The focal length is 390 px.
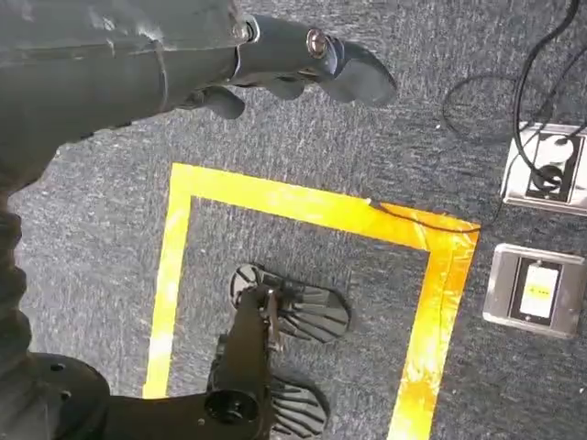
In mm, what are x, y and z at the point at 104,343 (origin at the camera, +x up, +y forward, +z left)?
(-304, 967, 466)

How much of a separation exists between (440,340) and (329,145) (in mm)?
367

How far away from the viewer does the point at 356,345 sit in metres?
0.680

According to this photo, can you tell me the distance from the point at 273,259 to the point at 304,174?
0.169 metres

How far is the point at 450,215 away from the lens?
59.9 cm

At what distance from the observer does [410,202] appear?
2.038 ft

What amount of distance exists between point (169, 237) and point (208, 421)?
0.568 metres

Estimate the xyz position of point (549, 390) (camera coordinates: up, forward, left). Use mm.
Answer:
(-252, 564, -377)

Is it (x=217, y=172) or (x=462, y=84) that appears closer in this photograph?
(x=462, y=84)

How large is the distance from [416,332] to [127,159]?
694mm

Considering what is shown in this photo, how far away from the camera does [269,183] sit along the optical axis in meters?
0.726

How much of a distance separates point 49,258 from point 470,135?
3.352 feet

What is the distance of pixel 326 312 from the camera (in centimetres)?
68.5

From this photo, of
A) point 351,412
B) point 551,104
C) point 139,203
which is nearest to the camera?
point 551,104

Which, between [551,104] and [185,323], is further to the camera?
[185,323]

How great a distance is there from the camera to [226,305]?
2.606ft

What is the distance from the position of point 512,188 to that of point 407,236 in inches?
6.53

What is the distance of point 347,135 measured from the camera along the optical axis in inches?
25.81

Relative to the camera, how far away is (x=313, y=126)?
0.679 meters

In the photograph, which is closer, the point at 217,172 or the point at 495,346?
the point at 495,346

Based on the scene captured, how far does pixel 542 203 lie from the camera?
21.56 inches

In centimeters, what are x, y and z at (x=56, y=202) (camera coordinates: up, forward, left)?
(4.5, 98.8, 59.4)

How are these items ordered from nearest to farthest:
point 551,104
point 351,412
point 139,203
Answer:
point 551,104, point 351,412, point 139,203
